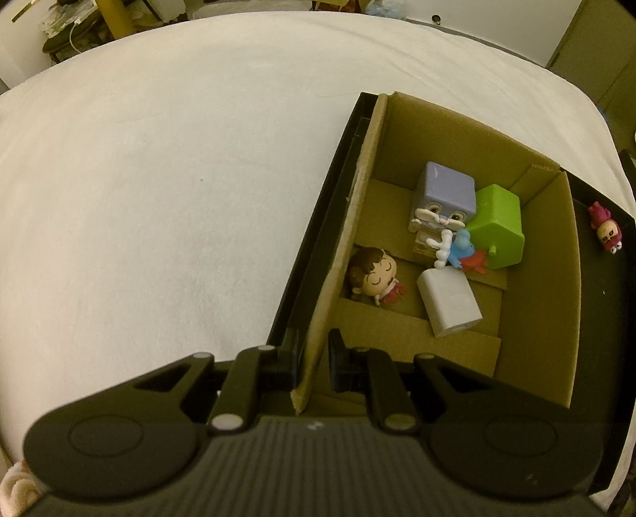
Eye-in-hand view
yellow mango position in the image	not in view
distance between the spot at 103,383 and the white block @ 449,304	10.8 inches
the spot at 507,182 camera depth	7.0 inches
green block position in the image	496,232
